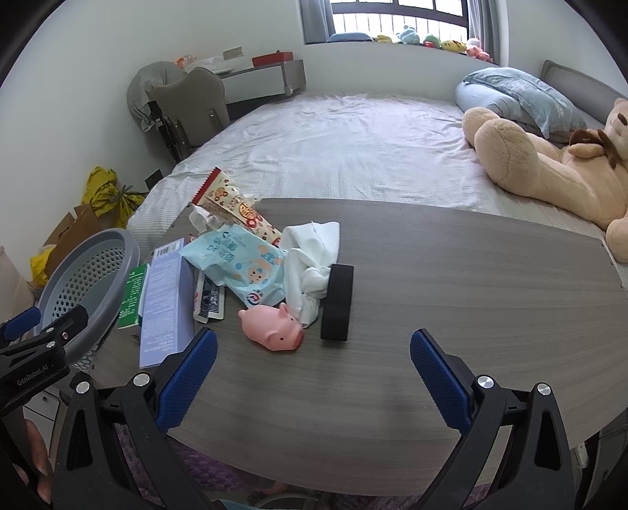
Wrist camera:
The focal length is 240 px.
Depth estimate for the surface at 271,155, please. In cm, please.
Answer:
65.1 cm
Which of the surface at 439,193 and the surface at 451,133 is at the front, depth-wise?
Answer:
the surface at 439,193
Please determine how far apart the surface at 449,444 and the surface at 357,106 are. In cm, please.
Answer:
127.5 cm
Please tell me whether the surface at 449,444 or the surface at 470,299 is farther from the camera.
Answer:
the surface at 470,299
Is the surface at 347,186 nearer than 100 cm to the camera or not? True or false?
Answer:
true
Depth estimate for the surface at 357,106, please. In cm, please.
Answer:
100.3 cm
